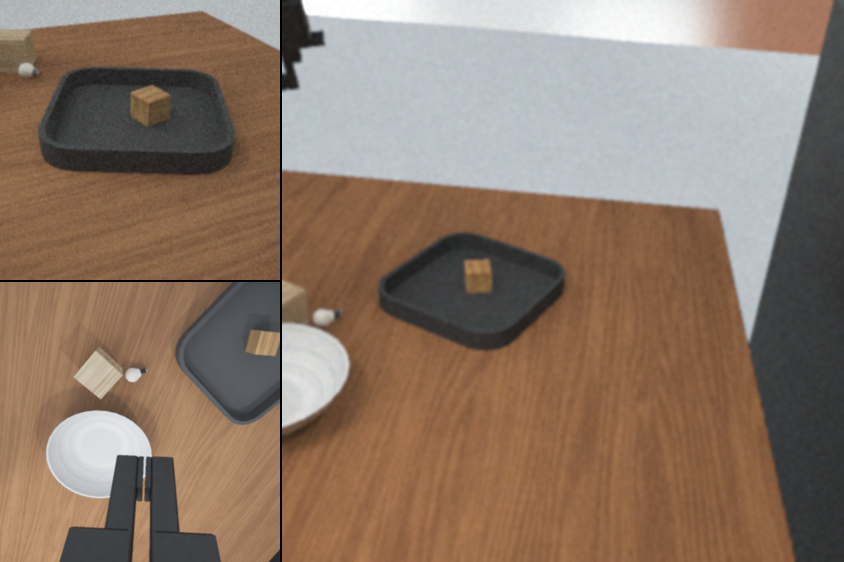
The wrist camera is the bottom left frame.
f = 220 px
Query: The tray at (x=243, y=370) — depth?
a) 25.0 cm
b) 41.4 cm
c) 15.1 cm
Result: b
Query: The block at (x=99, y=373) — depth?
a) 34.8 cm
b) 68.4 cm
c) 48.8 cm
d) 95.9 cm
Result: a
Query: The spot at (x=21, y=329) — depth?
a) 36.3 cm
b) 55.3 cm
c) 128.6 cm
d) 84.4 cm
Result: a
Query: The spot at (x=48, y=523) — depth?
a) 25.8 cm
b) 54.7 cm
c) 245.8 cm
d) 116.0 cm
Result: b
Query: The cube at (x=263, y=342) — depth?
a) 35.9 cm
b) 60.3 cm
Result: a
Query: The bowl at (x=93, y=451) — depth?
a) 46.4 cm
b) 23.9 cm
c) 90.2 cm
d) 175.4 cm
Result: a
